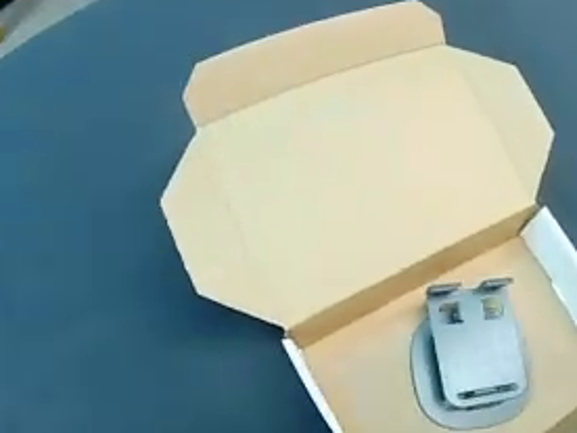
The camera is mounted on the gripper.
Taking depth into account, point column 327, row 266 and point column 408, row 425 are 11.3cm apart.
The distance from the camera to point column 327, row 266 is 25.3cm.
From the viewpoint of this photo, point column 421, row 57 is 30.1cm away.
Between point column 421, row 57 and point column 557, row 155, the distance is 15.2cm.
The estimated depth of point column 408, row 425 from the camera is 24.6cm.
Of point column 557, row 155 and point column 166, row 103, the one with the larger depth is point column 166, row 103.
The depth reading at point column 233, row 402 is 26.7cm.
